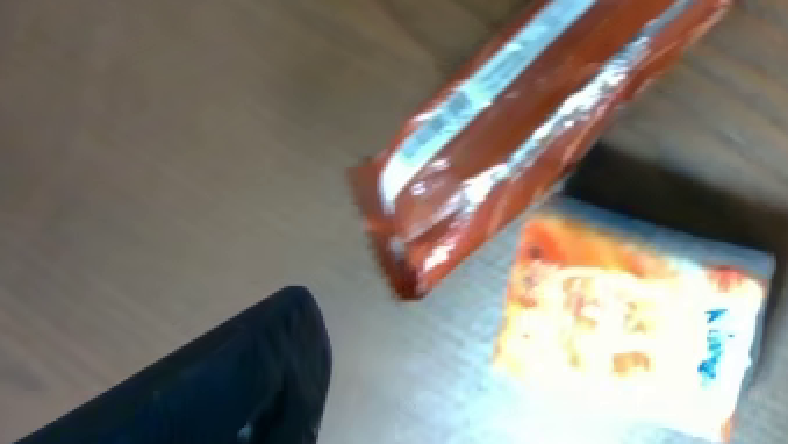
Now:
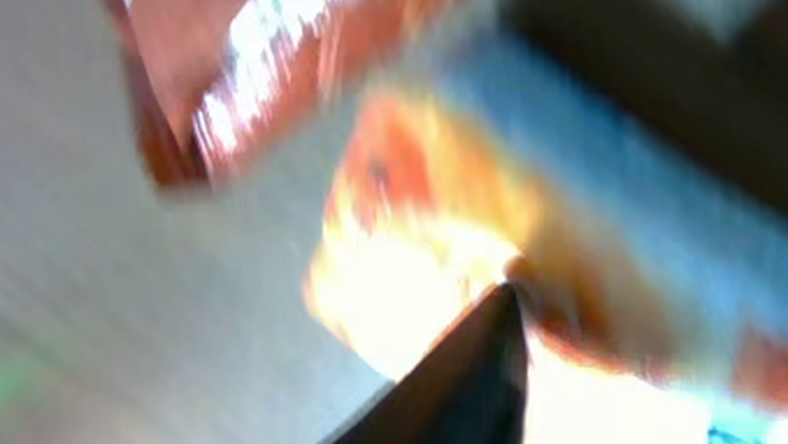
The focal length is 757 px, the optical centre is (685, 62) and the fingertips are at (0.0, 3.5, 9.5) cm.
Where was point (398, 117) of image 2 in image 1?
[539, 231]
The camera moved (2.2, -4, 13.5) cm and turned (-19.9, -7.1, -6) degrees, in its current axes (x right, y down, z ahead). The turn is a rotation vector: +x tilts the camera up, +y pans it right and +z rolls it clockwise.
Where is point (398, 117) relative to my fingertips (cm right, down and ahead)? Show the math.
Same point in image 1: (539, 231)
Lens distortion: small
Corrected for the turn = (539, 231) rotated by (19.9, 7.1, 6) degrees = (634, -46)
Parallax in x = 634 − 398 = 236 px
Pixels from centre = 634 − 685 = -51 px
Depth = (focal length × move right − pixels from centre × move ahead) ÷ parallax = (757 × 2.2 − (-51) × 13.5) ÷ 236 = (1665.4 − (-688.5)) ÷ 236 = 2353.9 ÷ 236 = 10.0 cm
Right of the camera = (x − centre x) × depth ÷ focal length = (398 − 685) × 10.0 ÷ 757 = -3.8 cm
Down from the camera = (y − centre y) × depth ÷ focal length = (117 − 62) × 10.0 ÷ 757 = 0.7 cm
Offset = (right, down, depth) − fingertips = (-3.8, 0.7, 10.0) − (0.0, 3.5, 9.5) = (-3.8, -2.8, 0.5) cm
Between the fingers? no
